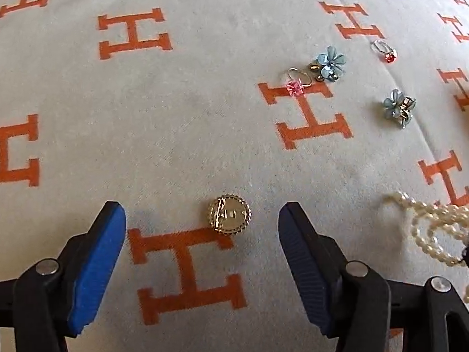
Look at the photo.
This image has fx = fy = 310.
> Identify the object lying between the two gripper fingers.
It is a small round gold-toned piece of jewelry with a beaded-looking rim.
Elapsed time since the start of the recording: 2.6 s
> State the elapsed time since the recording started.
The elapsed time is 2.6 s.
> Depth to the round gold brooch @ (230, 215), please. Roughly is fine.
~13 cm
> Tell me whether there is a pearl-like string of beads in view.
Yes, there is.
> What width must the gripper clear to close on the round gold brooch @ (230, 215)? Roughly is fine.
~2 cm
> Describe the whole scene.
Several pieces of jewelry lie on a pale cloth printed with orange H shapes, including a round gold-toned piece, blue flower-shaped pieces, small items with pink and red stones, and a string of pearl-like beads. Two dark gripper fingers reach in from the bottom of the view.
